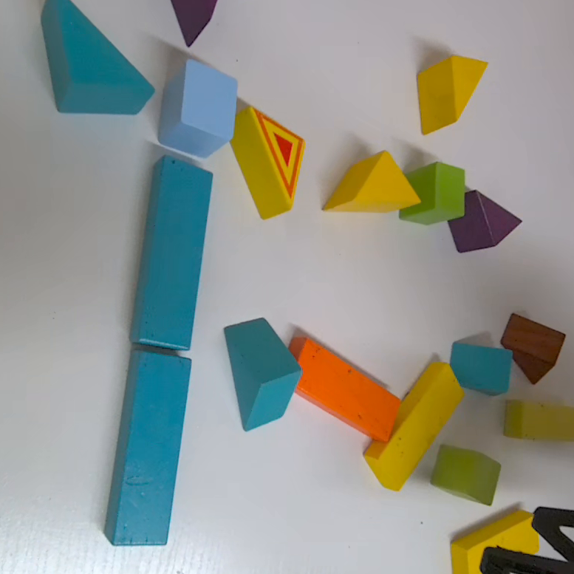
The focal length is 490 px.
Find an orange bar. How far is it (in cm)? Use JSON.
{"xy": [336, 385], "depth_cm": 30.3}
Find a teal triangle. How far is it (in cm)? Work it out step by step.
Location: (100, 83)
Edge pixels: (53, 87), (105, 37)
Size in the image = sqrt((105 - 53)**2 + (87 - 37)**2) = 72 px
True size ~ 3.1 cm
Distance = focal length * true size / size in the image = 490 * 3.1 / 72 = 21.1 cm
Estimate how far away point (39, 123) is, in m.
0.233
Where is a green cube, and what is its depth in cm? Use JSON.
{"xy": [464, 474], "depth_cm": 34.8}
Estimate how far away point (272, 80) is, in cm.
29.6
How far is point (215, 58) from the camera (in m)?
0.278
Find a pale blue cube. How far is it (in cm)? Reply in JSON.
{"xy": [198, 102], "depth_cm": 24.1}
